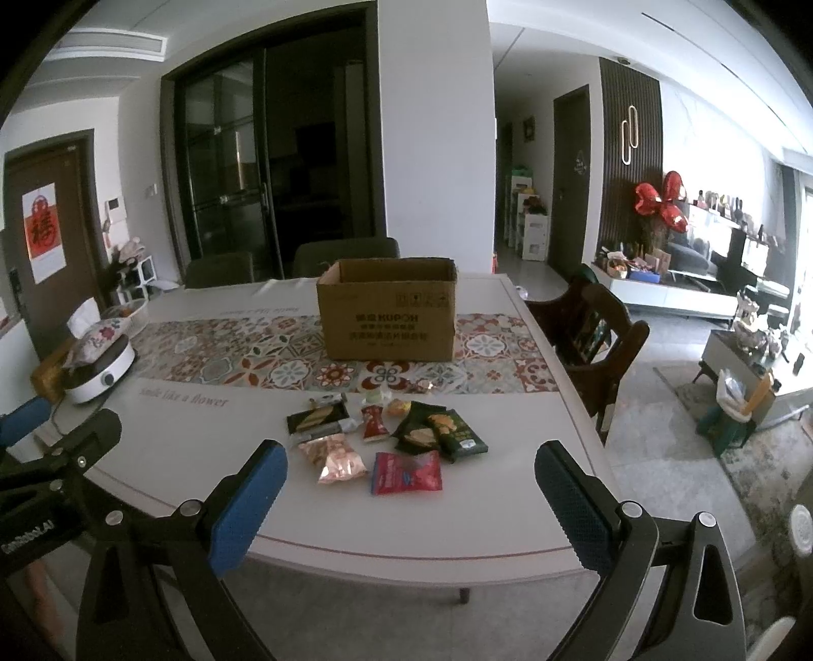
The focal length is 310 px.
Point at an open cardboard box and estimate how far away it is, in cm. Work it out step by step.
Position in the image: (388, 316)
Edge pixels: (318, 309), (455, 309)
Apparent size = 455 − 318 = 137 px
Actual size ≈ 22.7 cm
Distance = focal length × actual size / apparent size = 310 × 22.7 / 137 = 51.4 cm
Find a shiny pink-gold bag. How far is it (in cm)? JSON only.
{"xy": [337, 460], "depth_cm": 34.0}
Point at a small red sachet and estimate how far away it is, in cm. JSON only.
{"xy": [374, 423], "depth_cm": 41.2}
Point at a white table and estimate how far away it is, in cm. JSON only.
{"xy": [508, 508], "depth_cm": 30.6}
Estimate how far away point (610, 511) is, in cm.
6.4
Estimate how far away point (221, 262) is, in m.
1.031
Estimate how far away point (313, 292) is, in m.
0.885
